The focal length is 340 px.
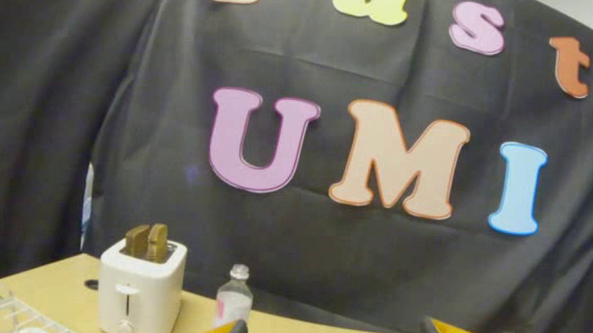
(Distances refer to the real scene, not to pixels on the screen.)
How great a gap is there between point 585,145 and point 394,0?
89.4cm

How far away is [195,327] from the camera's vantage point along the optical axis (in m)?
0.598

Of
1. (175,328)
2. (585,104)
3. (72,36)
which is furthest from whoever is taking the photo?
(585,104)

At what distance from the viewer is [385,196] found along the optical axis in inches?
35.61

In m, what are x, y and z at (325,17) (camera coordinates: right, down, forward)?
(0.079, -0.568, 1.026)

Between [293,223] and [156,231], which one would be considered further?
[293,223]

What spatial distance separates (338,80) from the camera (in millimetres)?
978

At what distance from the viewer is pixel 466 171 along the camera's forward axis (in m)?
0.900

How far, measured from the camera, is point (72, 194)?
936 mm

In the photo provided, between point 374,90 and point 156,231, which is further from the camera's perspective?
point 374,90

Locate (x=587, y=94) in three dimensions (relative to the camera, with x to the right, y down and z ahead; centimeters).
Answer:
(107.8, -35.1, 91.2)

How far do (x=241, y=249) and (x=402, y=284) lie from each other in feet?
1.531

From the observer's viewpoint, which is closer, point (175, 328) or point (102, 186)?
point (175, 328)

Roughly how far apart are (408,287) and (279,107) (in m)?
0.695

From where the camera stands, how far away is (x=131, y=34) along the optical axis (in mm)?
1020

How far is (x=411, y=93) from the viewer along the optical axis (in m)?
0.958

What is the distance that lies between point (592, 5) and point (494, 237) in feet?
6.076

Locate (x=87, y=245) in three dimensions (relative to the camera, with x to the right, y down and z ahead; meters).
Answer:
(-0.728, 0.286, 0.983)

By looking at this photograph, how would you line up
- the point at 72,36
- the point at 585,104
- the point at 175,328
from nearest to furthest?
the point at 175,328 < the point at 72,36 < the point at 585,104

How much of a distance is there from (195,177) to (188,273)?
32.5 centimetres

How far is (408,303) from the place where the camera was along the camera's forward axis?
84.4cm

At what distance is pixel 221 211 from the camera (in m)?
0.953

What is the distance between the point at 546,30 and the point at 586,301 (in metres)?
1.179
